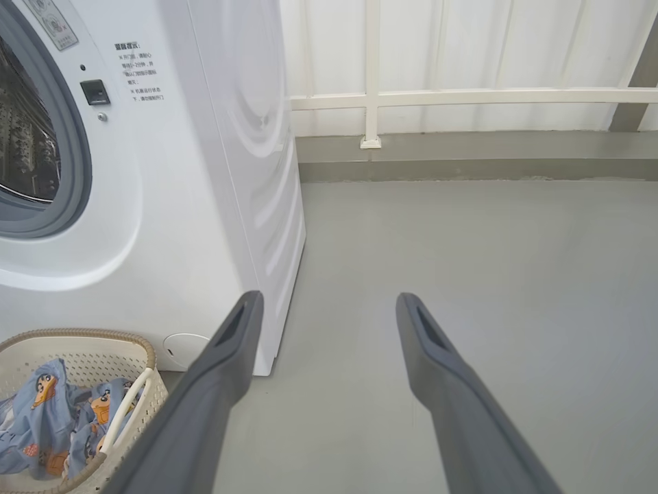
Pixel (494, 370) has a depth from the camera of 55.7 centimetres.
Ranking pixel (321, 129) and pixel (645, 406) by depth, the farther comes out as pixel (321, 129).
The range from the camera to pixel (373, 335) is 62.8 centimetres.
